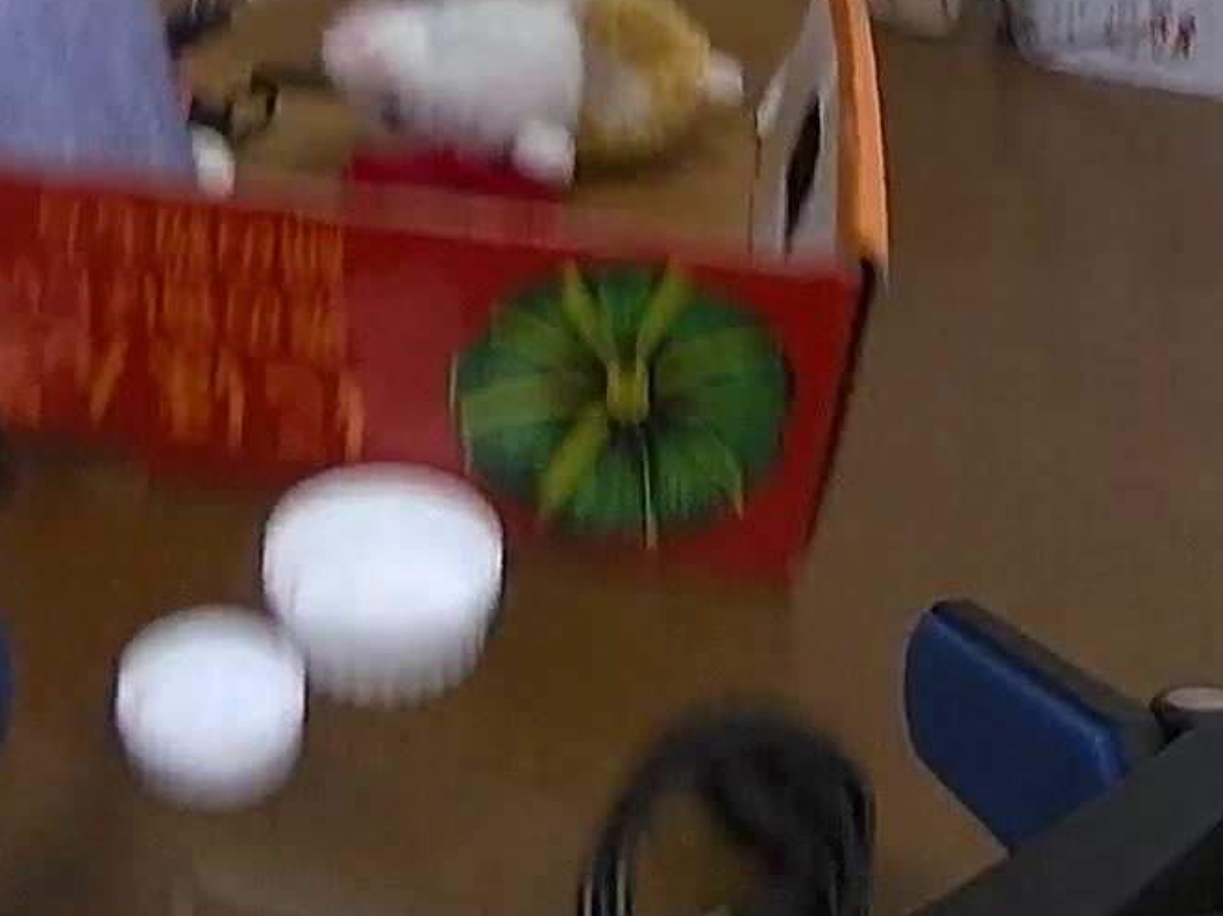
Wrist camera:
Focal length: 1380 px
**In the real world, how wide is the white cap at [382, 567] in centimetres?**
About 3.9 cm

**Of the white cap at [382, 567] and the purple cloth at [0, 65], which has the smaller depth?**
The white cap

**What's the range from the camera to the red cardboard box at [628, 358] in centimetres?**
About 23.0 cm

